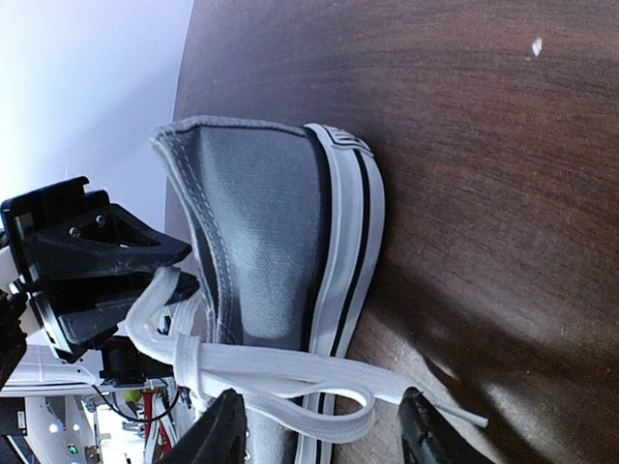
Who's farther from the camera here, the point at (121, 96) or the point at (299, 296)? Answer in JSON.
=> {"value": "point at (121, 96)"}
How far from the camera would you say the point at (139, 79) is (m)? Answer in JSON.
=> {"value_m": 0.505}
Camera-to-point at (89, 80) range (m)? Answer in JSON.
=> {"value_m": 0.461}
What is the depth value of the point at (116, 297) (m)? Answer in JSON.
=> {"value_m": 0.141}
When you look at this photo, can you tell me which of the two, the point at (515, 155) or the point at (123, 216), is positioned farther away from the camera that took it? Answer in JSON.
=> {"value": "point at (123, 216)"}
What is the true 3D distance from the point at (121, 96) to the point at (299, 296) (m)? Answer in JSON.
=> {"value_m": 0.593}
